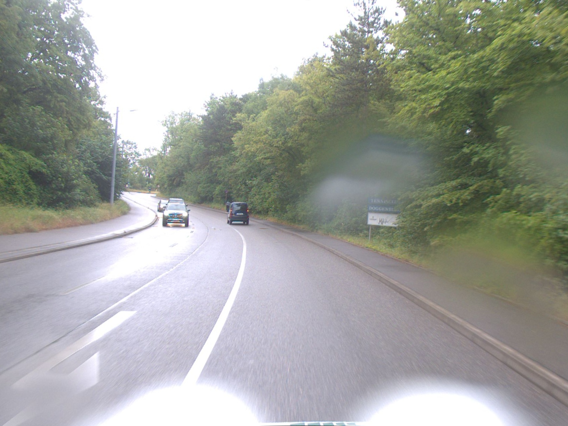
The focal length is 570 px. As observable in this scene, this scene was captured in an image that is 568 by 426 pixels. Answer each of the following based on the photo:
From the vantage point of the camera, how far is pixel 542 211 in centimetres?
1136

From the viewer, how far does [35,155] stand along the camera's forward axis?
109ft

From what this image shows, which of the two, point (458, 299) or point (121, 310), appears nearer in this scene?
point (121, 310)

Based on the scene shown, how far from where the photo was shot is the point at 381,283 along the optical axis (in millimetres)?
12448

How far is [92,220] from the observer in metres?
34.9

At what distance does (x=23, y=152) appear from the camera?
33.2 meters

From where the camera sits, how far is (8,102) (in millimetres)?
40857

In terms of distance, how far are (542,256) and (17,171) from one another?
2891cm

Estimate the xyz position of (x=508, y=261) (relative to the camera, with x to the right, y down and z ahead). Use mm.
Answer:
(4377, 903, 11038)

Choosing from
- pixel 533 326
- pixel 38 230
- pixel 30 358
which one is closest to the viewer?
pixel 30 358

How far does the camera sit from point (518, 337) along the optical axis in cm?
659

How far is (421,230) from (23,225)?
1609 centimetres

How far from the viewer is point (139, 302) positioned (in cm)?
969

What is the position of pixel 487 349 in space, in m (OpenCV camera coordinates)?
(2.35, 1.50, 6.54)

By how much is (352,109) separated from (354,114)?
157 centimetres

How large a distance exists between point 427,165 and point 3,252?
1502 centimetres

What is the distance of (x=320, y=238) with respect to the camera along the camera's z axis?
94.5 feet

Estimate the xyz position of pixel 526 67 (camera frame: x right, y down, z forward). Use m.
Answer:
(5.65, -3.23, 13.14)

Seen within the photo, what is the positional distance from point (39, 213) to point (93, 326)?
69.7 ft

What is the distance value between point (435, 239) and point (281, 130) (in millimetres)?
28107

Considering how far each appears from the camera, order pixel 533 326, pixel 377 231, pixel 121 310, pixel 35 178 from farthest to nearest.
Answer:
1. pixel 35 178
2. pixel 377 231
3. pixel 121 310
4. pixel 533 326

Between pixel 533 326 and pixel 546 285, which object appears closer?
pixel 533 326

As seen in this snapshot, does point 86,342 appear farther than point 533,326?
No
